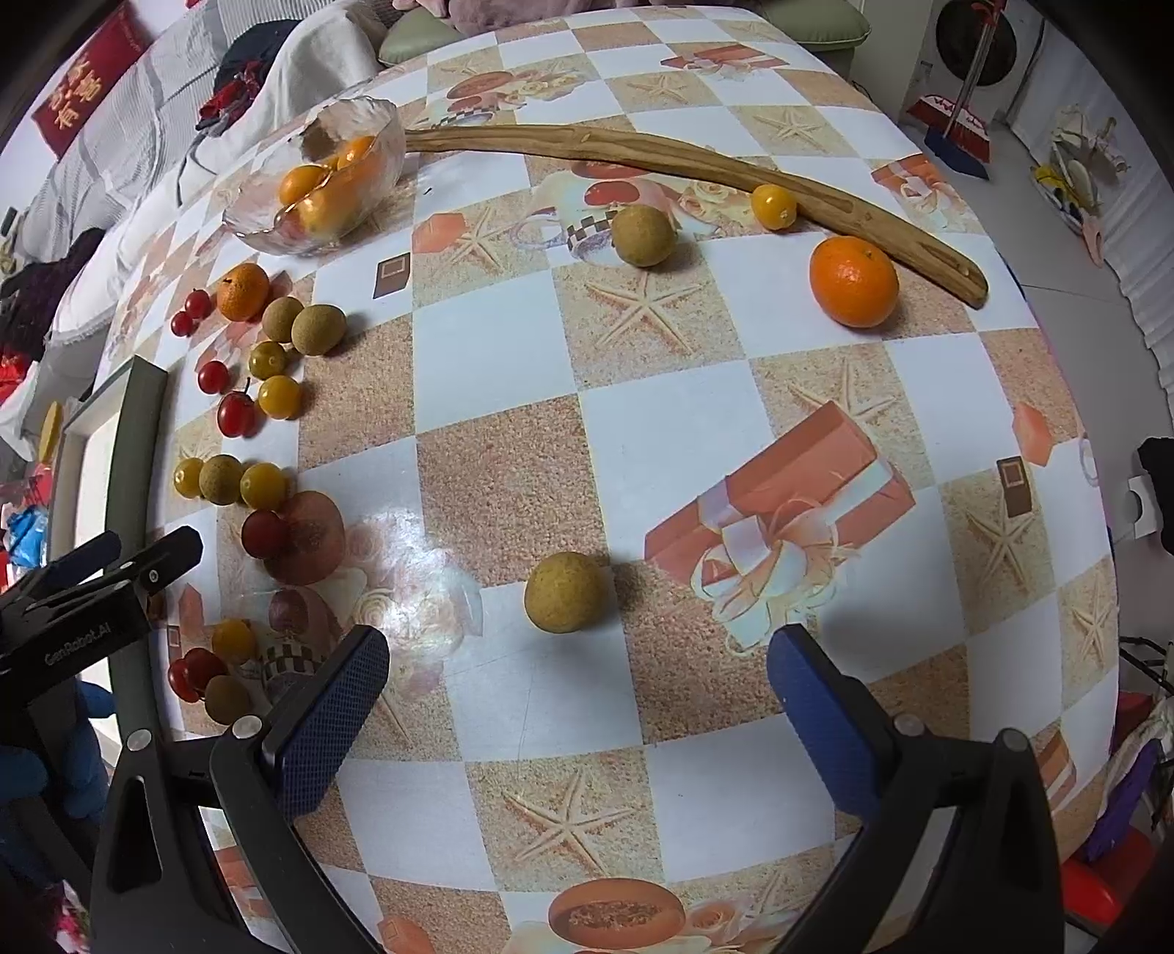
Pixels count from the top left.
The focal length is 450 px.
> If the screen darkens row by row starting at the top, which of the orange at (853, 276) or the tan round fruit at (564, 597) goes dark first?
the orange
> Is it wrong to say that the tan round fruit at (564, 597) sits right of the orange at (853, 276) from the camera's point of view?
yes
> If a robot used the tan round fruit at (564, 597)'s position as its estimate of where the orange at (853, 276) is, which way would that estimate be off in the image, right or left?
left
